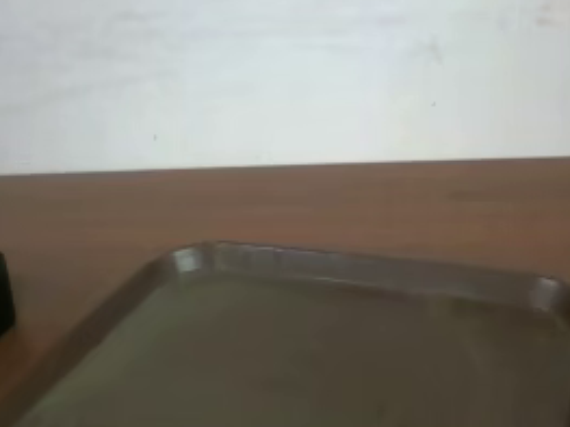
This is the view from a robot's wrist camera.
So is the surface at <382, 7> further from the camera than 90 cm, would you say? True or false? false
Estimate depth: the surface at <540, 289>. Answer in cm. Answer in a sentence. The surface at <540, 289> is at a depth of 40.5 cm.
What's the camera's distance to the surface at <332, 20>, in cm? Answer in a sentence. The surface at <332, 20> appears at a camera distance of 60.5 cm.
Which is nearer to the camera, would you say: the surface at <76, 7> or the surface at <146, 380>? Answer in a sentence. Between the surface at <76, 7> and the surface at <146, 380>, the one that comes first in depth is the surface at <146, 380>.
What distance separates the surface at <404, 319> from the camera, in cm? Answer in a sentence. The estimated depth of the surface at <404, 319> from the camera is 41.6 cm.
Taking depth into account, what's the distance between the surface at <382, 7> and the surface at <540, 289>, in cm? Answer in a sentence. The straight-line distance between the surface at <382, 7> and the surface at <540, 289> is 29.2 cm.
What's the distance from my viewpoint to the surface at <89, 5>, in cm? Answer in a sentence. Along the camera's viewing axis, the surface at <89, 5> is 65.4 cm out.
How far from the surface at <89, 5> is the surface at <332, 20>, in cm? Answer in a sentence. The estimated distance from the surface at <89, 5> to the surface at <332, 20> is 22.2 cm.
